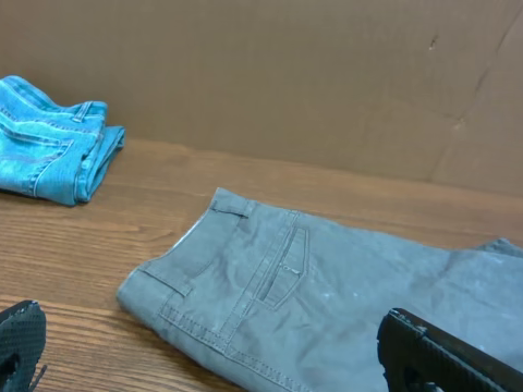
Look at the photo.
Which side of the fingers is the light-blue garment at 3,141 on, and how far over? Answer in metres. Left by 0.266 meters.
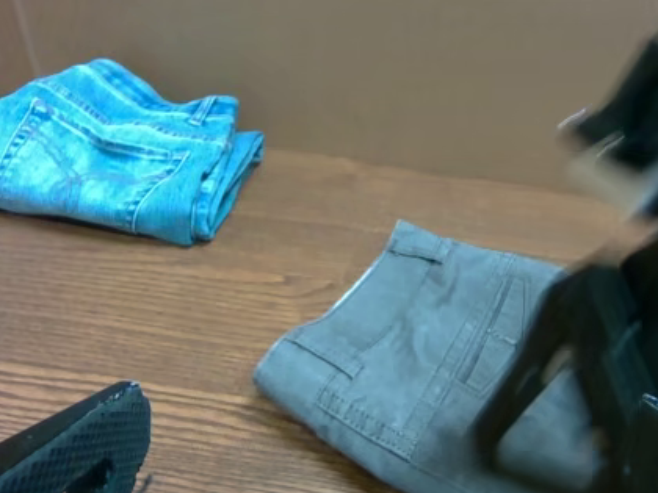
Which side of the fingers is the light-blue garment at 90,152 on, and how far over? Answer in metres. Left by 0.266 meters.
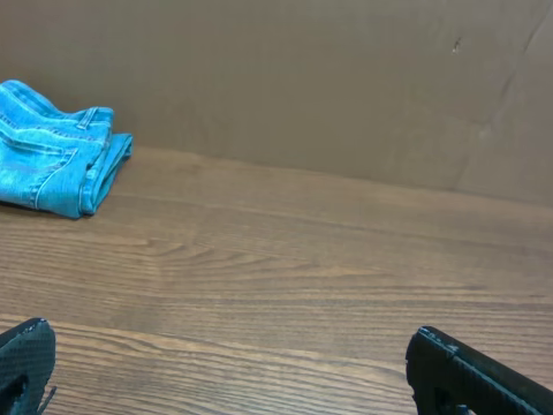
Which side of the fingers is the light-blue garment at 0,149 on, and how far over? Answer in metres. Left by 0.275 meters.
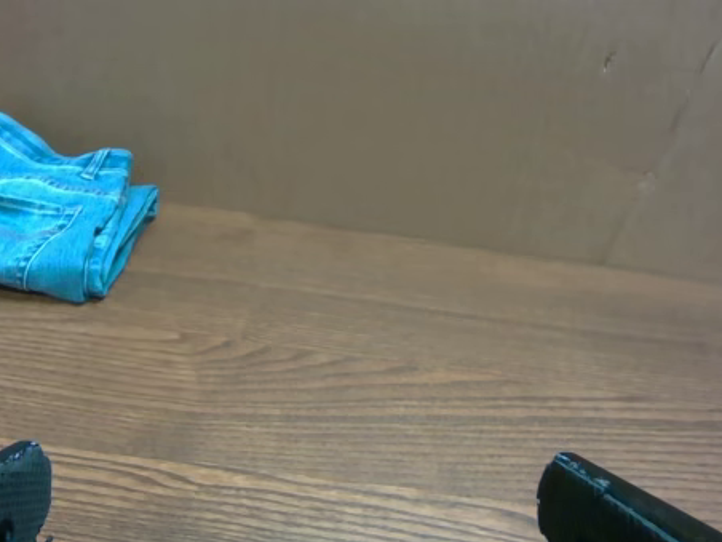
Which side of the fingers is the light-blue garment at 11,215 on, and how far over? Answer in metres. Left by 0.248 meters.
